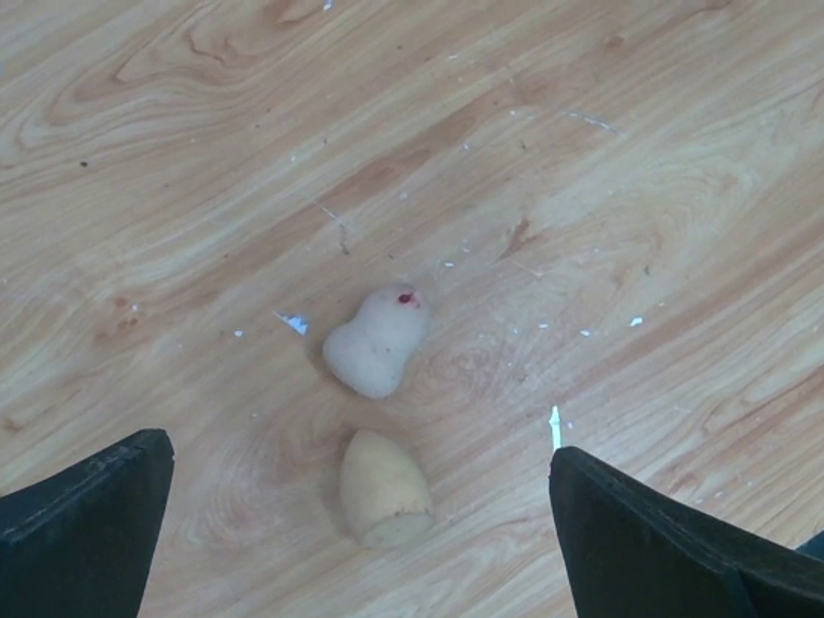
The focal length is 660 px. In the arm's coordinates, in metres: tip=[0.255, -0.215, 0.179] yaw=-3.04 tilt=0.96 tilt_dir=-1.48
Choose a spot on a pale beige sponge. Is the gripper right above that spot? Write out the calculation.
Pale beige sponge: pixel (371, 345)
Going straight down, the gripper lands at: (355, 440)
Gap right in the image ≈ 0.006 m
Gap up in the image ≈ 0.041 m
Image right, in the arm's axes = (cos(yaw), sin(yaw)) = (cos(-3.04), sin(-3.04)) = (-0.995, -0.101)
Image up, in the arm's axes = (-sin(yaw), cos(yaw)) = (0.101, -0.995)
Move = gap right * image right + gap up * image up = 0.006 * (-0.995, -0.101) + 0.041 * (0.101, -0.995) = (-0.002, -0.041) m
Target = tip + move = (0.255, -0.215) + (-0.002, -0.041) = (0.253, -0.256) m
Length of the move = sqrt((-0.002)^2 + (-0.041)^2) = 0.041 m
Lined up (within 0.02 m)? 0.041 >= 0.02, so no
